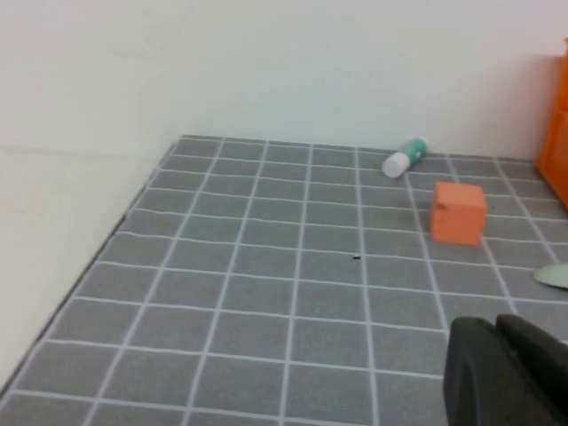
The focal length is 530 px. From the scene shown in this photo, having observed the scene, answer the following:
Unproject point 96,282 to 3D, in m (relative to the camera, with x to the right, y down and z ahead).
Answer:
(-0.120, 0.041, 0.350)

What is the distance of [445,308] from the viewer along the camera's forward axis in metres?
0.332

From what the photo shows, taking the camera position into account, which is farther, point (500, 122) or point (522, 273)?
point (500, 122)

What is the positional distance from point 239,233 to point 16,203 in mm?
203

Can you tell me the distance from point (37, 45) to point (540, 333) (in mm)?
523

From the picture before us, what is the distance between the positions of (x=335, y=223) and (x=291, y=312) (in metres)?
0.112

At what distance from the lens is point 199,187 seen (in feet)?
1.524

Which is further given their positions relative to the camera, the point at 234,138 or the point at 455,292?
the point at 234,138

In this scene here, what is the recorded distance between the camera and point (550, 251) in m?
0.389

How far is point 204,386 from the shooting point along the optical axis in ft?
0.907

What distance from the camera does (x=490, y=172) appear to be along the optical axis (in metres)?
0.499

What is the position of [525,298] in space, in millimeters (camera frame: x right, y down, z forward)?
(155, 50, 342)

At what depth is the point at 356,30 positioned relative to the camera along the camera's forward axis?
0.472 metres

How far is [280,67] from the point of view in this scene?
49.5cm

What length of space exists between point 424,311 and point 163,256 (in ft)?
0.586

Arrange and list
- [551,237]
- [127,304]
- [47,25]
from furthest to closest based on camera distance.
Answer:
[47,25] > [551,237] > [127,304]

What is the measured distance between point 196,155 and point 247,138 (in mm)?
55

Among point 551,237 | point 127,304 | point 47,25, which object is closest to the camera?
point 127,304

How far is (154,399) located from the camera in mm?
269

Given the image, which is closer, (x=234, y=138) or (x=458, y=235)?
(x=458, y=235)

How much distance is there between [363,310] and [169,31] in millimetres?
315

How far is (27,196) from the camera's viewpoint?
47.2 centimetres

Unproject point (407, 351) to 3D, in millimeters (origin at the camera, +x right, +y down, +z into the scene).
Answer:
(71, 73, 300)
